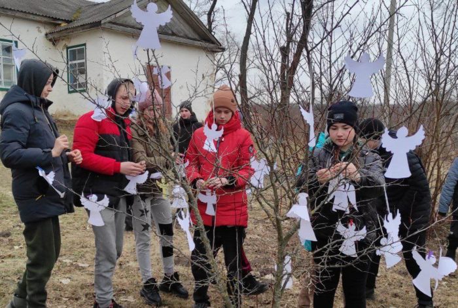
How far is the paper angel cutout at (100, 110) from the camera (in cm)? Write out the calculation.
Endpoints: (105, 95), (96, 121)
True span ≈ 17.1 cm
Span in pixels = sqrt((105 - 96)^2 + (121 - 95)^2) = 28 px
Focal length ≈ 400 px
Depth = focal length * true span / span in pixels = 400 * 17.1 / 28 = 244.3 cm
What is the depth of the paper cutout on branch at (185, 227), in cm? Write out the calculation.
Endpoints: (181, 209), (190, 251)
True span ≈ 19.7 cm
Span in pixels = sqrt((190 - 181)^2 + (251 - 209)^2) = 43 px
Depth = focal length * true span / span in pixels = 400 * 19.7 / 43 = 183.3 cm
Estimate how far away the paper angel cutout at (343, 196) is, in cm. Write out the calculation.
Endpoints: (340, 174), (340, 210)
True span ≈ 18.2 cm
Span in pixels = 210 - 174 = 36 px
Depth = focal length * true span / span in pixels = 400 * 18.2 / 36 = 202.2 cm
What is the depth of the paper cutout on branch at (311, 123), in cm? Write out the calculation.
Endpoints: (305, 110), (311, 147)
True span ≈ 14.3 cm
Span in pixels = sqrt((311 - 305)^2 + (147 - 110)^2) = 37 px
Depth = focal length * true span / span in pixels = 400 * 14.3 / 37 = 154.6 cm
